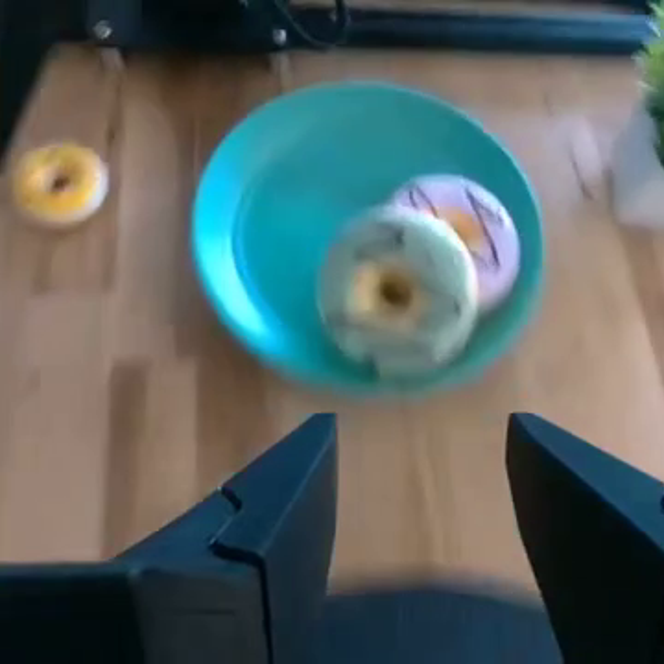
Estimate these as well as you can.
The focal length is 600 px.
[request] Does the pink donut at <449, 196> need to be pushed right or left to be horizontally centred in the photo?
[reply] left
[request] Along the horizontal axis, does the gripper sit right of the teal plate at <314, 159>? (yes/no)
[reply] yes
[request] From the gripper's point of view, is the pale turquoise-iced donut at <399, 296> more than 0.01 m off center from its aim line? (yes/no)
[reply] yes
